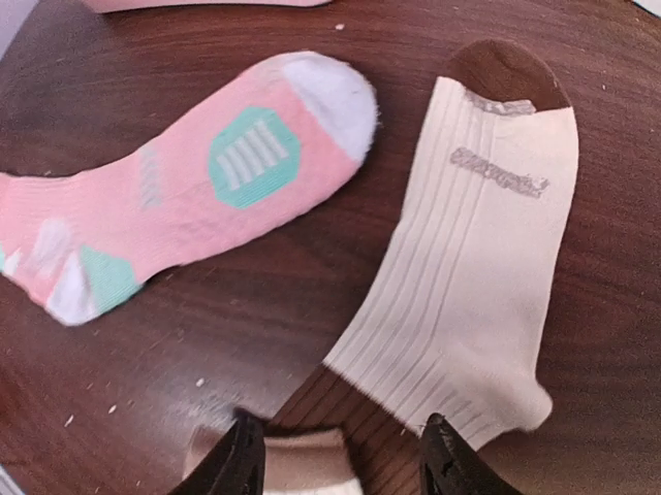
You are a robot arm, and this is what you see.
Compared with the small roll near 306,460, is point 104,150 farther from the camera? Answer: Yes.
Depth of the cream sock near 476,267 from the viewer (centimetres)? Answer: 14.0 centimetres.
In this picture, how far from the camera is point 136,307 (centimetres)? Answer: 17.3 centimetres.
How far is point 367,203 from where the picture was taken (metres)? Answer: 0.158 metres.
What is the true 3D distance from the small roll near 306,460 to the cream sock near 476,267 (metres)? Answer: 0.109 metres.
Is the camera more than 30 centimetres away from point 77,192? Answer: No.
